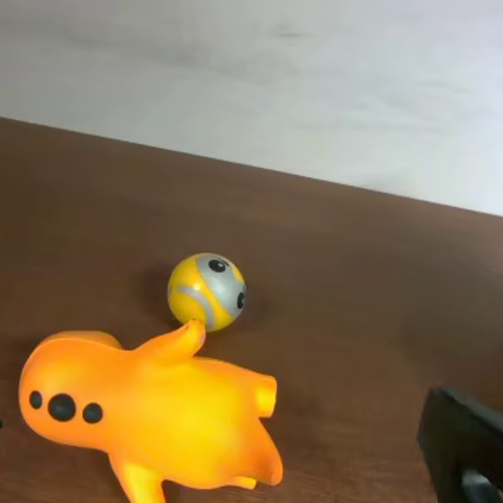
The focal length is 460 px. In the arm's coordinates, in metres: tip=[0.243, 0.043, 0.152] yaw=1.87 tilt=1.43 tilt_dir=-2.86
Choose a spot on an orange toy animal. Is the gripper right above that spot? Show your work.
Orange toy animal: pixel (150, 404)
Spot straight below the gripper: below the picture
Error right in the picture: about -0.015 m
Error up in the picture: about 0.077 m
Picture right, in the arm's axes = (cos(yaw), sin(yaw)) = (cos(1.87), sin(1.87)) = (-0.295, 0.956)
Picture up, in the arm's axes = (-sin(yaw), cos(yaw)) = (-0.956, -0.295)
Move = error right * picture right + error up * picture up = -0.015 * (-0.295, 0.956) + 0.077 * (-0.956, -0.295) = (-0.069, -0.037) m
Target = tip + move = (0.243, 0.043) + (-0.069, -0.037) = (0.174, 0.006) m
Length of the move = sqrt((-0.069)^2 + (-0.037)^2) = 0.078 m
Lined up (within 0.02 m)? 0.078 >= 0.02, so no
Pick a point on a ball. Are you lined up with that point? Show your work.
Ball: pixel (206, 285)
Spot straight below the gripper: below the picture
Error right in the picture: about 0.012 m
Error up in the picture: about 0.181 m
Picture right, in the arm's axes = (cos(yaw), sin(yaw)) = (cos(1.87), sin(1.87)) = (-0.295, 0.956)
Picture up, in the arm's axes = (-sin(yaw), cos(yaw)) = (-0.956, -0.295)
Move = error right * picture right + error up * picture up = 0.012 * (-0.295, 0.956) + 0.181 * (-0.956, -0.295) = (-0.177, -0.042) m
Target = tip + move = (0.243, 0.043) + (-0.177, -0.042) = (0.066, 0.001) m
Length of the move = sqrt((-0.177)^2 + (-0.042)^2) = 0.182 m
Lined up (within 0.02 m)? 0.182 >= 0.02, so no
